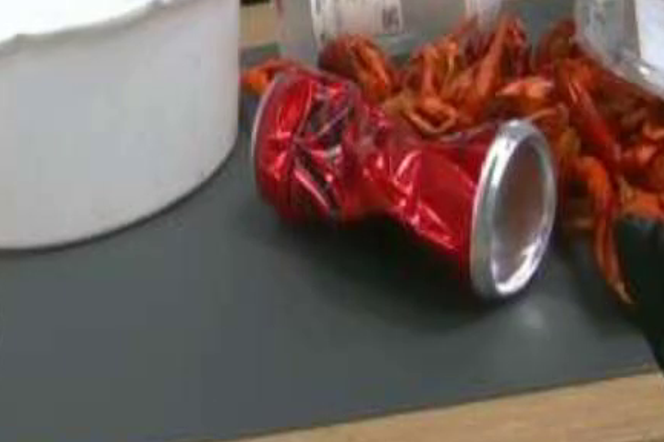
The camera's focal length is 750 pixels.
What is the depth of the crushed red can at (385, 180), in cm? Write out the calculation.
Real size ≈ 13.2 cm
Opposite edges: (251, 147), (552, 221)
Size in the image = √((552 − 251)² + (221 − 147)²) = 310 px
Depth = focal length × real size ÷ size in the image = 750 × 13.2 ÷ 310 = 31.9 cm
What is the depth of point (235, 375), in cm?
28.5
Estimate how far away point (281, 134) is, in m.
0.34
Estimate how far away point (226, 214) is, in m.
0.39
